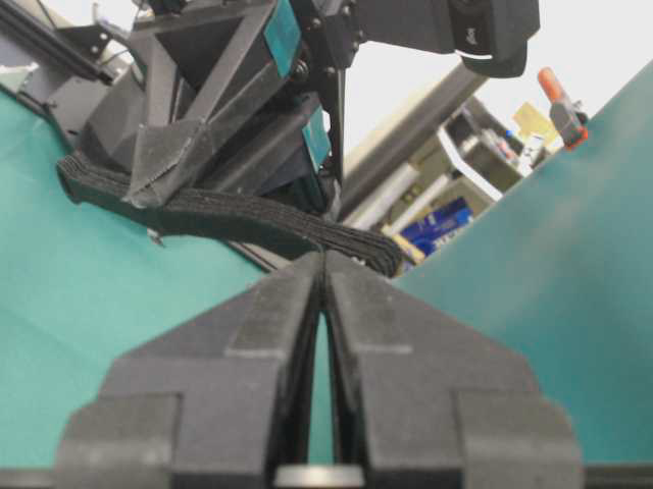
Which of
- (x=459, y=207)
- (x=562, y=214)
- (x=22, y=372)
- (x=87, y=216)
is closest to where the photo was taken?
(x=22, y=372)

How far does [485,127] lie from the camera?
2735mm

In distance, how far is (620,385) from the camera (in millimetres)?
566

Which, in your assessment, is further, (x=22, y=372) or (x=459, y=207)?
(x=459, y=207)

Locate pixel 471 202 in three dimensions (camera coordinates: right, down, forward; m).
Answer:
(0.606, -0.217, 2.724)

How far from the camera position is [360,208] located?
9.291 feet

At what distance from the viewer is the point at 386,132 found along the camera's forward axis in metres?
2.626

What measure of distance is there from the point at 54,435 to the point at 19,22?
1.921 feet

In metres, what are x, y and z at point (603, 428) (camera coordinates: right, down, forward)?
(0.234, 0.146, 0.557)

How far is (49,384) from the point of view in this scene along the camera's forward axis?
446 mm

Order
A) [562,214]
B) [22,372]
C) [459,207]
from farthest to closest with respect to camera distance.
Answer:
[459,207], [562,214], [22,372]

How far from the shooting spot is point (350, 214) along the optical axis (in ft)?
9.332

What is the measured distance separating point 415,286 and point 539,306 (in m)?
0.241

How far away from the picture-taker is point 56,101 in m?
0.702

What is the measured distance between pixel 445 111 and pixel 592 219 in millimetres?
1949

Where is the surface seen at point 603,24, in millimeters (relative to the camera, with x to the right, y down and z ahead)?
(1253, -1034, 2973)

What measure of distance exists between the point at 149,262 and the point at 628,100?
1.900 feet

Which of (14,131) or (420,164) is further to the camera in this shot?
(420,164)

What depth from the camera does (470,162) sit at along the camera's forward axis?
2.466m

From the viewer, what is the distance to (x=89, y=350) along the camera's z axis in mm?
493

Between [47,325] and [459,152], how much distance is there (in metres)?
2.153

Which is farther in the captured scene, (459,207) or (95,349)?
(459,207)

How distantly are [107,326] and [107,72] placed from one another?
1.471 feet
